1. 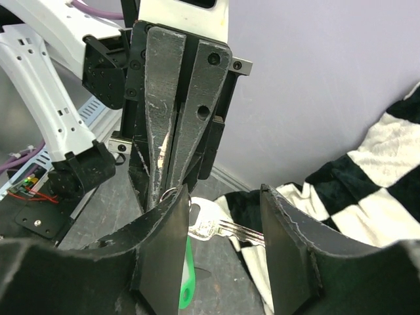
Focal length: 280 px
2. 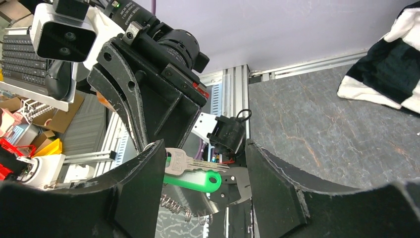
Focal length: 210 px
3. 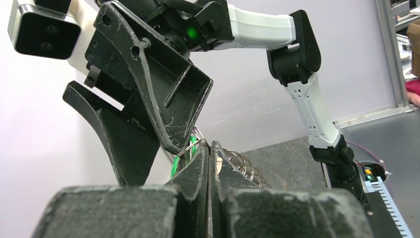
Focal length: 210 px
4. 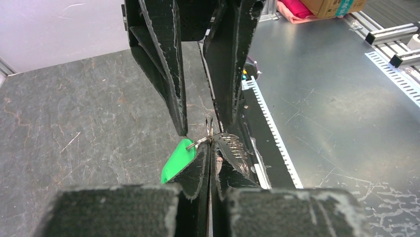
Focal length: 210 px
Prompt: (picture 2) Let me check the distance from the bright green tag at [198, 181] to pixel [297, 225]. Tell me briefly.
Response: Around 9.2 cm, point to point.

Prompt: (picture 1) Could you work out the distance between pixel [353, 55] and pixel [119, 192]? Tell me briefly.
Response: Just about 55.6 cm.

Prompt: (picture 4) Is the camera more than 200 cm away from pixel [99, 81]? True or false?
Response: False.

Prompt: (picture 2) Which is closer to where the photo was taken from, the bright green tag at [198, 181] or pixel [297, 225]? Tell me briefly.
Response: That would be pixel [297, 225].

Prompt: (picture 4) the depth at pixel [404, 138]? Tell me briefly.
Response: 45.7 cm or so.

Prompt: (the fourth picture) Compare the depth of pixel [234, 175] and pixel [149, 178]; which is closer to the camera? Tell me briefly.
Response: Closer: pixel [234, 175]

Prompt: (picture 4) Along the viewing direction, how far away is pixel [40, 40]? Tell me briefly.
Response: Pixel [40, 40] sits about 74.2 cm away.

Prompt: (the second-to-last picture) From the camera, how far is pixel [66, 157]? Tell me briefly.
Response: I'd say 73.2 cm.

